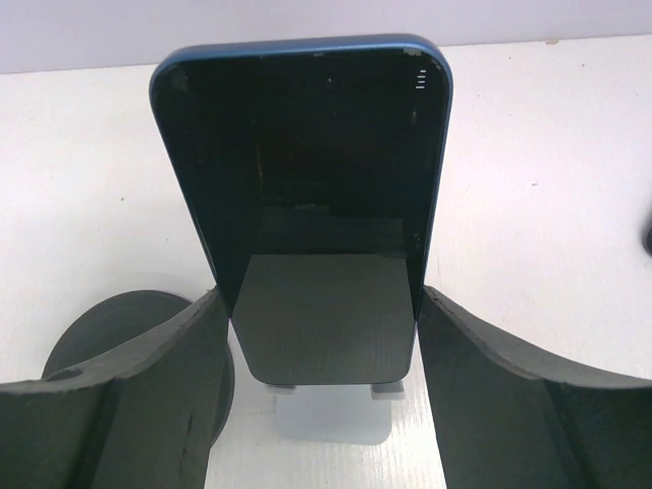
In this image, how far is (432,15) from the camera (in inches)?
10.88

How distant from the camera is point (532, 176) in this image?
10.56 inches

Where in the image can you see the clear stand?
(331, 416)

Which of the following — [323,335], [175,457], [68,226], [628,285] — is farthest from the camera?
[68,226]

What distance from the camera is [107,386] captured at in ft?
0.218

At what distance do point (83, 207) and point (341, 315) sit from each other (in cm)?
22.3

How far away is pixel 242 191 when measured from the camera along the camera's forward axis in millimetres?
110

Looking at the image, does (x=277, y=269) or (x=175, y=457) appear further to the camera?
(x=277, y=269)

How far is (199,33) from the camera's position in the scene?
0.280 m

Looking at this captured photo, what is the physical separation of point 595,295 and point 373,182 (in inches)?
8.31

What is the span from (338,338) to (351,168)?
0.240ft

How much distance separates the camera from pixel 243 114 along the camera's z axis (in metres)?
0.094

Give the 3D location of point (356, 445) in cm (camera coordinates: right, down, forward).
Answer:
(1.6, 11.1, 22.5)

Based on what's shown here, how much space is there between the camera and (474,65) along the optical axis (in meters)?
0.295

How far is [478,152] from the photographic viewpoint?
10.82 inches

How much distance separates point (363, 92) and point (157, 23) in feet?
0.820

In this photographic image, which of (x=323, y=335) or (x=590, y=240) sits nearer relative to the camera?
(x=323, y=335)

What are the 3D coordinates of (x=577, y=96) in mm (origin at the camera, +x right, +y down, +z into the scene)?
(181, -111, 285)

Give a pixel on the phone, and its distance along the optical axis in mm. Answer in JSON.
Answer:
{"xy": [306, 194], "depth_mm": 110}
